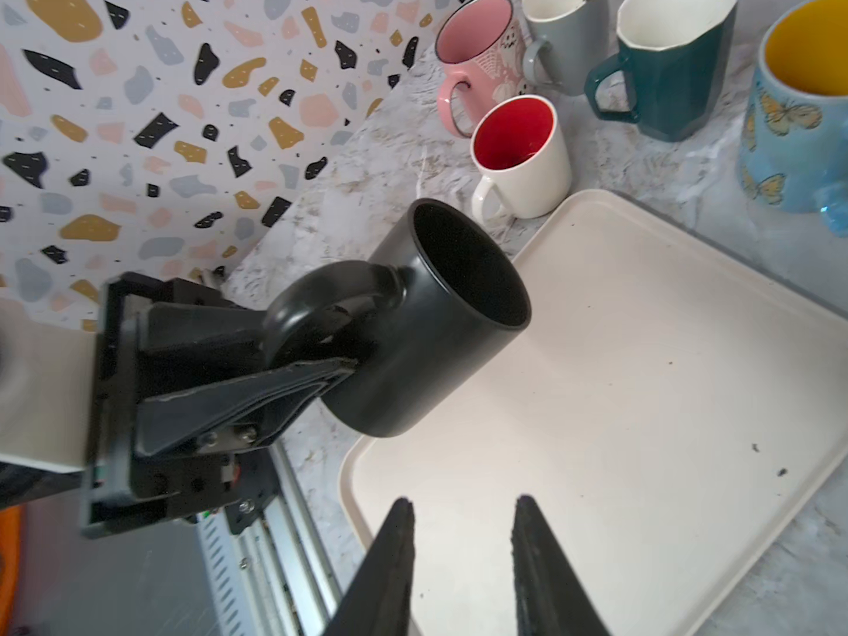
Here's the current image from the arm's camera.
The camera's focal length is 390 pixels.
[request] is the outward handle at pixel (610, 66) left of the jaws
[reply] no
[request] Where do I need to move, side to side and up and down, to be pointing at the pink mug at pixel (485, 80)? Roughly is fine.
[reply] right by 3 cm / up by 9 cm
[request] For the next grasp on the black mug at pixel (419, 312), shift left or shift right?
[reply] left
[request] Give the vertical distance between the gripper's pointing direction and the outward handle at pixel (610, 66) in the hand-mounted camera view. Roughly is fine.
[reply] up by 10 cm
